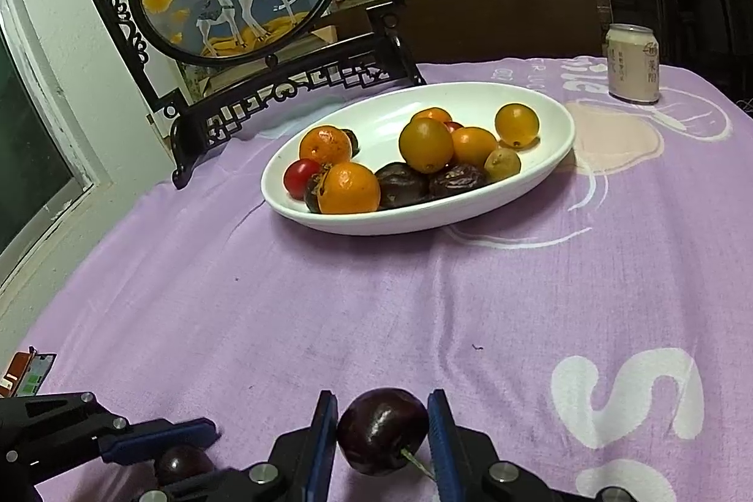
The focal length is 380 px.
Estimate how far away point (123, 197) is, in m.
1.11
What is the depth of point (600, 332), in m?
0.15
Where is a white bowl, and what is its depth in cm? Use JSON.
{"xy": [537, 176], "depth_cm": 19.8}
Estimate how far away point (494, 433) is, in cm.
14.0
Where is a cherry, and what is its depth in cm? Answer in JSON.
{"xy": [381, 430], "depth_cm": 10.9}
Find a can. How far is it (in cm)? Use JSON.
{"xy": [630, 63], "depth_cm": 27.7}
